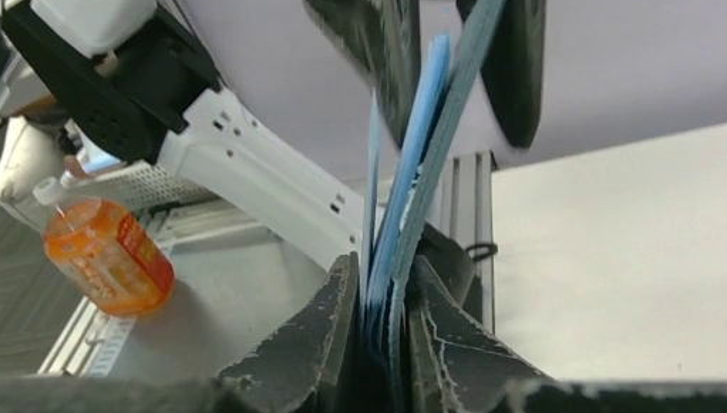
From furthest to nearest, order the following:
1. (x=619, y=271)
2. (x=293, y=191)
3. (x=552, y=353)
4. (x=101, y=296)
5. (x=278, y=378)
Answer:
(x=101, y=296)
(x=619, y=271)
(x=552, y=353)
(x=293, y=191)
(x=278, y=378)

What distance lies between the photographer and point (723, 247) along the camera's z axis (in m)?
0.546

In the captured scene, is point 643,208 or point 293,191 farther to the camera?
point 643,208

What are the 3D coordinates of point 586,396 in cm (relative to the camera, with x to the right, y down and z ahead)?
(1.2, 1.0, 3.3)

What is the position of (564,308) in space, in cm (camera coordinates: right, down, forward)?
(18.7, 9.4, 56.5)

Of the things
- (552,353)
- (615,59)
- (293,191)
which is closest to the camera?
(293,191)

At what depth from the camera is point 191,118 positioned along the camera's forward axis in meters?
0.435

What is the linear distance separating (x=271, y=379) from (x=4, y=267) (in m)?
3.224

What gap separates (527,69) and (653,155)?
58.8 centimetres

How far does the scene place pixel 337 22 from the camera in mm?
188

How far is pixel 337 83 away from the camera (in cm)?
75.3

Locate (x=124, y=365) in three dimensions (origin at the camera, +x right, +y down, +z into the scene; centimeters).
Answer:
(-28.5, 19.0, 74.9)

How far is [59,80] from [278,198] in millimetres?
162

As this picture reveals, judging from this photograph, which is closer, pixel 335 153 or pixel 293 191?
pixel 293 191

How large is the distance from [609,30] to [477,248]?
27.7cm

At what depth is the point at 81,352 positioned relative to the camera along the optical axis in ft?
2.610

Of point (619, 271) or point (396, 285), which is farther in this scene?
point (619, 271)

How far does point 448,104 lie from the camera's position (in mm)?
108

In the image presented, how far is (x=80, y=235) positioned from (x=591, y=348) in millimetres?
563

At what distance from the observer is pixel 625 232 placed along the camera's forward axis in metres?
0.602

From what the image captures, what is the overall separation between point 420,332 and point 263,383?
0.099ft

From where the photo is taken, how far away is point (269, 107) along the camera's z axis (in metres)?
0.796

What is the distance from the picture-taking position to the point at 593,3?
2.085 feet
